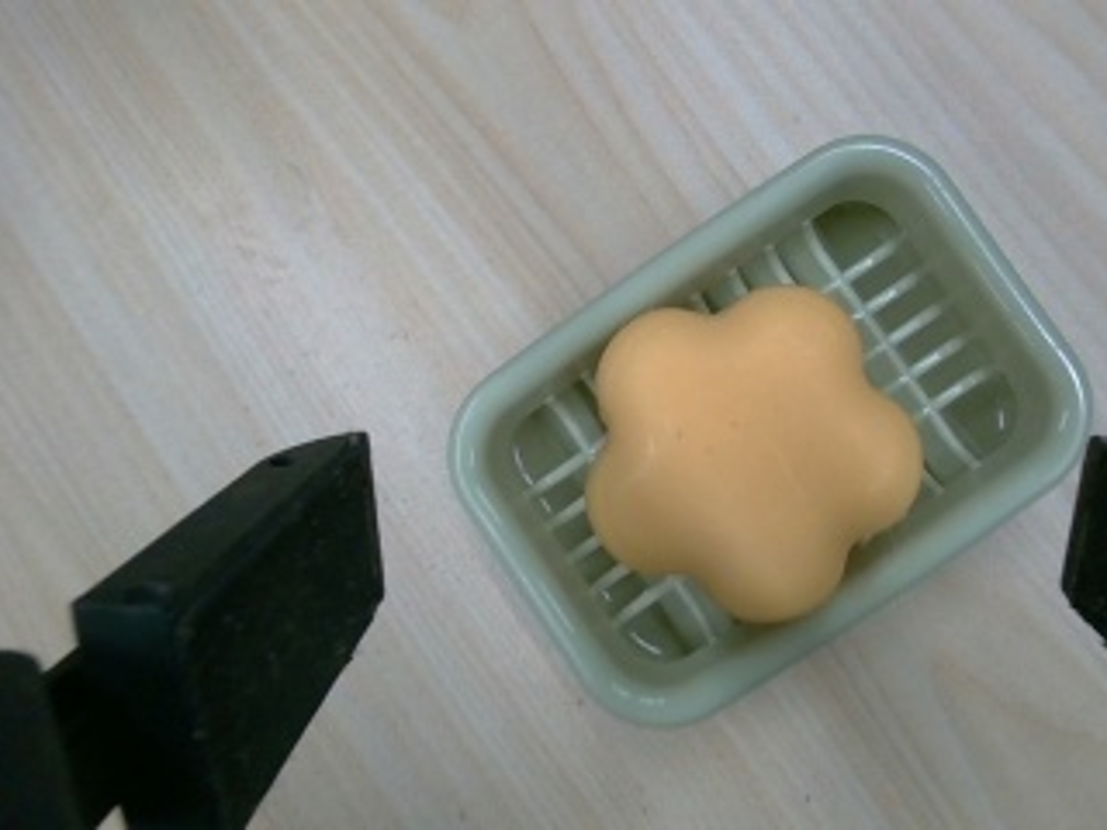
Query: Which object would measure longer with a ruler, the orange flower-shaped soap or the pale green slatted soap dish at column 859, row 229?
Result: The pale green slatted soap dish
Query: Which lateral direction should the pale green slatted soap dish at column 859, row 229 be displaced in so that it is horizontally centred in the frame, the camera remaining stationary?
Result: Left
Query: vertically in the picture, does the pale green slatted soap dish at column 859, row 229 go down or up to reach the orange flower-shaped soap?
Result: Down
